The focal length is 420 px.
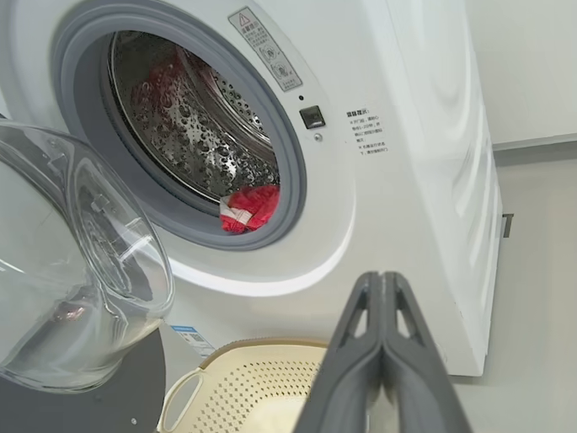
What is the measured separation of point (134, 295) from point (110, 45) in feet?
1.116

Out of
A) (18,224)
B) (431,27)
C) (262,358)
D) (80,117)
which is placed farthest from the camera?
(262,358)

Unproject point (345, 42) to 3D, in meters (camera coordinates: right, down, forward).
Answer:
(0.049, -0.145, 0.369)

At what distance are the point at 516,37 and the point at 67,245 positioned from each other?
2.873ft

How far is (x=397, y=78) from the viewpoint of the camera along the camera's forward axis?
1.233 ft

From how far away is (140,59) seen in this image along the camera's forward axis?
0.690 m

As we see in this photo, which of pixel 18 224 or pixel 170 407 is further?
pixel 170 407

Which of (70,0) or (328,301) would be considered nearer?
(70,0)

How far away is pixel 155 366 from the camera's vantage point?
521 mm

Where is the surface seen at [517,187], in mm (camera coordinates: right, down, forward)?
(556, -78, 964)

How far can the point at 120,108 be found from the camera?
661 millimetres

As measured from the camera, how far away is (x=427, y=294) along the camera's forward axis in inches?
19.98

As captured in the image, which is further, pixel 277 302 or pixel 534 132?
pixel 534 132

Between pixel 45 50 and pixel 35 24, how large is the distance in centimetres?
2.8

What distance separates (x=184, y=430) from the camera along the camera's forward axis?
2.094 feet

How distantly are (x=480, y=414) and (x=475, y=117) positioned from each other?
1.569 ft

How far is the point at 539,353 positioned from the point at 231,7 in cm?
62.5

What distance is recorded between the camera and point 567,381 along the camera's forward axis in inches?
21.03

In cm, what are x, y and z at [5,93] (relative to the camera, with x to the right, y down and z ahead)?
(-34.8, -15.0, 60.5)

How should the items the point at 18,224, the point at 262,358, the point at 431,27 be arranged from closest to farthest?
1. the point at 18,224
2. the point at 431,27
3. the point at 262,358

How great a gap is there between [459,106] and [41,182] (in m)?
0.498

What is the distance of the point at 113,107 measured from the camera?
0.645m

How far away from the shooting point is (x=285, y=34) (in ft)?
1.280
